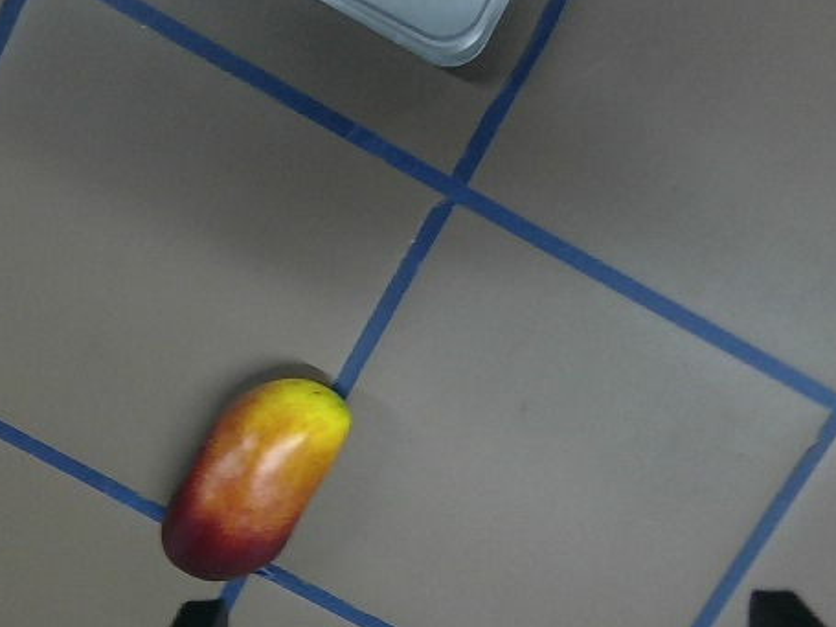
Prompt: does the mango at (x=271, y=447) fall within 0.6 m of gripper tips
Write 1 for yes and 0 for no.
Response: 1

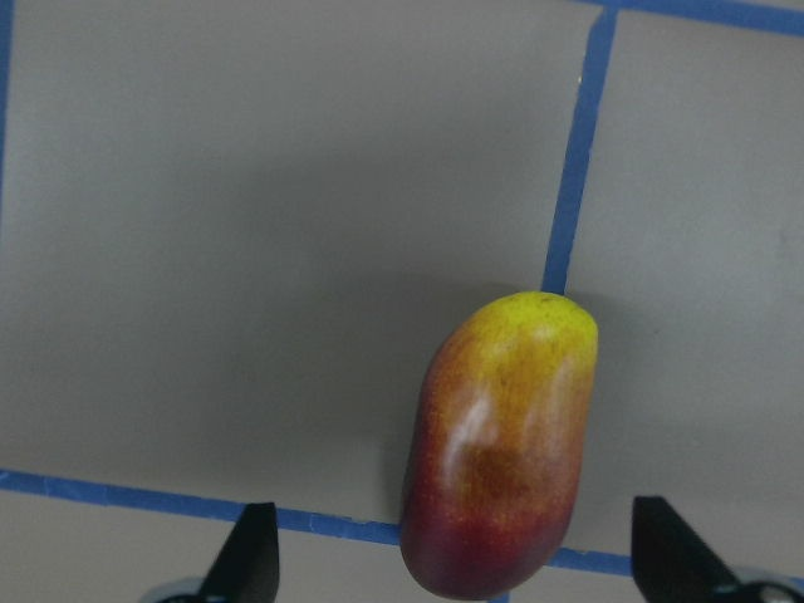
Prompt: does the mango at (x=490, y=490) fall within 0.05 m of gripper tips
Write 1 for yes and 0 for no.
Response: 1

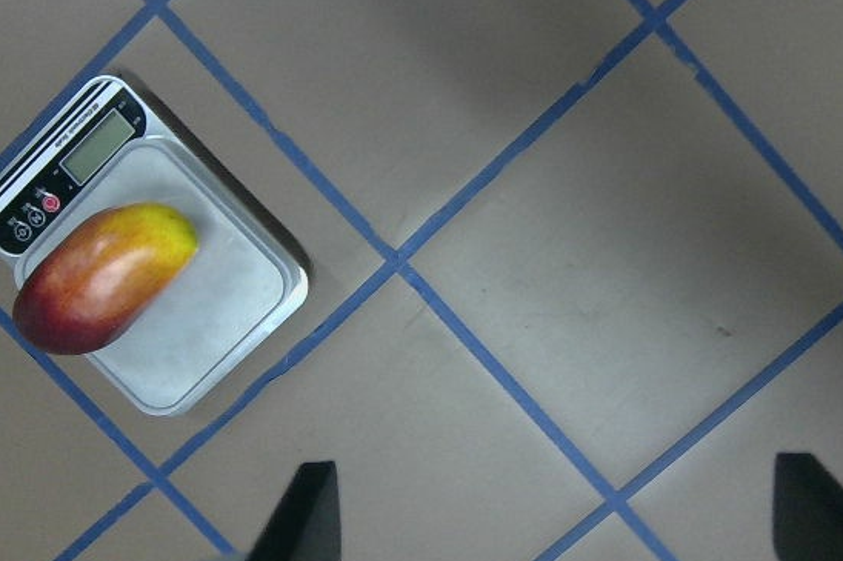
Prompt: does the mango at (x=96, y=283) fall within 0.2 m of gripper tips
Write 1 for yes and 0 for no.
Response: 0

